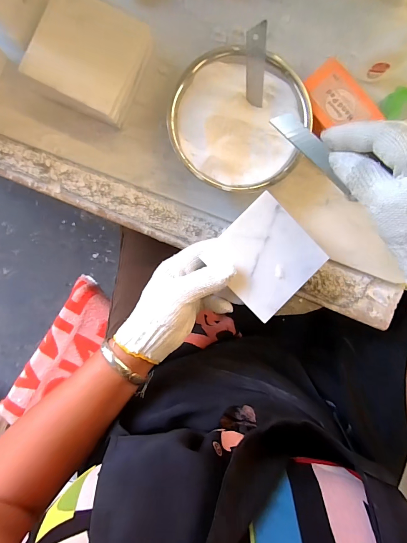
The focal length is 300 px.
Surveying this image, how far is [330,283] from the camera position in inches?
14.99

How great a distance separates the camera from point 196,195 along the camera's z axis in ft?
1.198

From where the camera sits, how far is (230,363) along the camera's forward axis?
428 mm

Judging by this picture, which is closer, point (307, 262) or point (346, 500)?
point (346, 500)

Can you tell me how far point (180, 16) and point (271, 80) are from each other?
0.138 m

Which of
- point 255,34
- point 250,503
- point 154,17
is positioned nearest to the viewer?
point 250,503

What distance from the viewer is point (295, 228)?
320 mm

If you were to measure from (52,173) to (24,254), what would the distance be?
3.176ft

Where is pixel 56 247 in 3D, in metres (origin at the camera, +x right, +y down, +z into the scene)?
(-0.573, -0.093, 1.172)

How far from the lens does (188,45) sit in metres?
0.352

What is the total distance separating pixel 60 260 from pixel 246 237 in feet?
3.450

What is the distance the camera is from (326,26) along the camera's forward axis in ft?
1.199

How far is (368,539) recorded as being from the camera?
17.3cm

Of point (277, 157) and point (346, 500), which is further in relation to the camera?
point (277, 157)

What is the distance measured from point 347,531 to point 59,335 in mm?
491

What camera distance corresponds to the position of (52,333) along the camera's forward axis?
530mm

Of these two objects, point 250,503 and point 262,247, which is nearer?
point 250,503

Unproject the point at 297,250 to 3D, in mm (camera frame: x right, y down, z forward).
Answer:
(100, -22, 321)

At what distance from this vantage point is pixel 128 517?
0.165 metres

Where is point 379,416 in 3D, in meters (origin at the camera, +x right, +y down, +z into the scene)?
(0.239, 0.197, 0.408)

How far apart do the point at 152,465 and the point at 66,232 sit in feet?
3.696

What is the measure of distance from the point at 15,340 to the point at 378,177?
1.284 m

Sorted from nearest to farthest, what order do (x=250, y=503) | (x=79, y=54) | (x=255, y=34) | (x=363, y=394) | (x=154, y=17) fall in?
1. (x=250, y=503)
2. (x=255, y=34)
3. (x=79, y=54)
4. (x=154, y=17)
5. (x=363, y=394)
